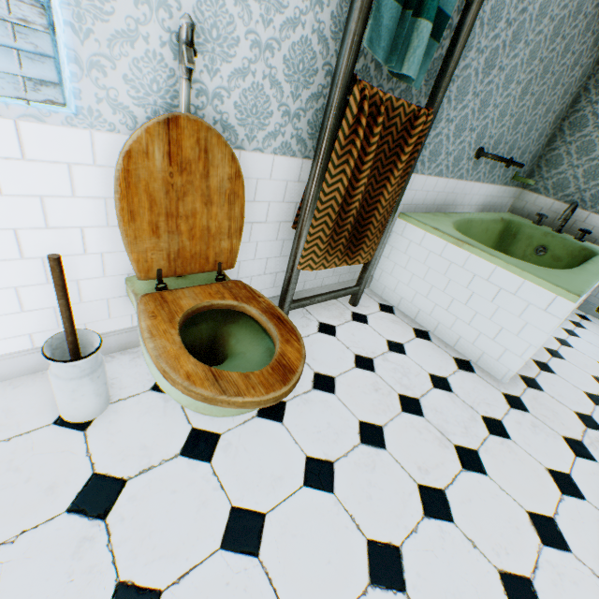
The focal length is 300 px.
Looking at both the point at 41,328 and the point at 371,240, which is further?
the point at 371,240

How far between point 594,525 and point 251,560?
5.82ft

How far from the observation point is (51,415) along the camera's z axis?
1371mm

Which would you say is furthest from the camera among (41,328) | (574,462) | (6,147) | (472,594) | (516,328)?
(516,328)

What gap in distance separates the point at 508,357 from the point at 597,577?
4.23 ft

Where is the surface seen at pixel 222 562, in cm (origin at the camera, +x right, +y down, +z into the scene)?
(-28, 95, 109)

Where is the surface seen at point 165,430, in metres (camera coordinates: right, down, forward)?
(-0.64, 0.63, 1.43)

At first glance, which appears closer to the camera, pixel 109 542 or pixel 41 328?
pixel 109 542

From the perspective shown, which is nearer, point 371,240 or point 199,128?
point 199,128

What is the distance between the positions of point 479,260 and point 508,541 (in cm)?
178

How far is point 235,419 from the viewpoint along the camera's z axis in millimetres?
1567

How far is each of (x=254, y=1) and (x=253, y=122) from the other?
1.43 feet

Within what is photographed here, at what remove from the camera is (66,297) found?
112 centimetres

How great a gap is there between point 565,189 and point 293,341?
4874 millimetres

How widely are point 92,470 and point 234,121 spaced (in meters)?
1.67

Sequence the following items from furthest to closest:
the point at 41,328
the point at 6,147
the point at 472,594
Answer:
the point at 41,328 → the point at 472,594 → the point at 6,147

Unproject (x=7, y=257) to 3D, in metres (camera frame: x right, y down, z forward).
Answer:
(-1.18, -0.17, 1.20)

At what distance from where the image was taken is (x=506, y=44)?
7.87 feet

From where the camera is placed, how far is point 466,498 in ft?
4.95

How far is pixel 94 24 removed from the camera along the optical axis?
101cm

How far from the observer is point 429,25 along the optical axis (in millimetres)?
1496

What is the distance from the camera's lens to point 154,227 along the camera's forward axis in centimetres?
132

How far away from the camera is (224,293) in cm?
151
